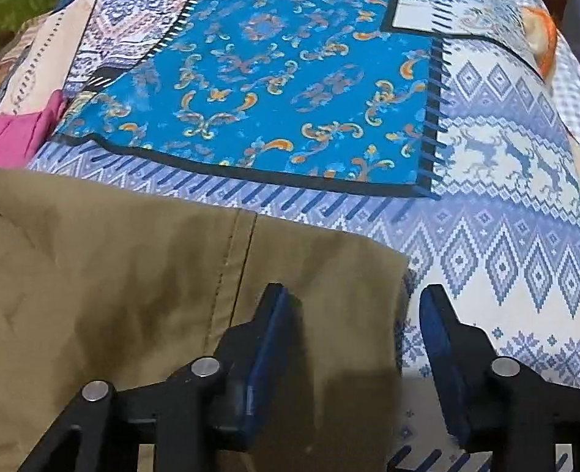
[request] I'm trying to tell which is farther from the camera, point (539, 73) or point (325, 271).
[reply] Point (539, 73).
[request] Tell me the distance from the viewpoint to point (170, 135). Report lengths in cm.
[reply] 21.2cm.
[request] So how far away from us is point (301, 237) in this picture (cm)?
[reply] 13.4cm.
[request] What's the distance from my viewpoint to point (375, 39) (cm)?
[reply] 21.1cm.
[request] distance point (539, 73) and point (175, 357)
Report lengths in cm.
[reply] 26.4cm.
